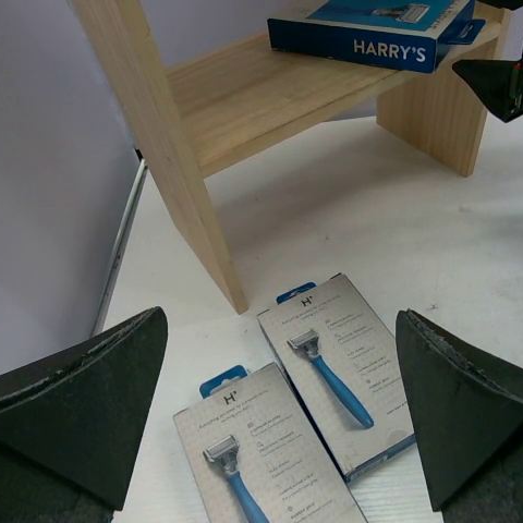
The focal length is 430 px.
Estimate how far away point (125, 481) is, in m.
0.114
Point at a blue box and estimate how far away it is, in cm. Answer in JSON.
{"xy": [382, 33], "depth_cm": 40.2}
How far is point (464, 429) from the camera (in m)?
0.089
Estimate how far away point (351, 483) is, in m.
0.383
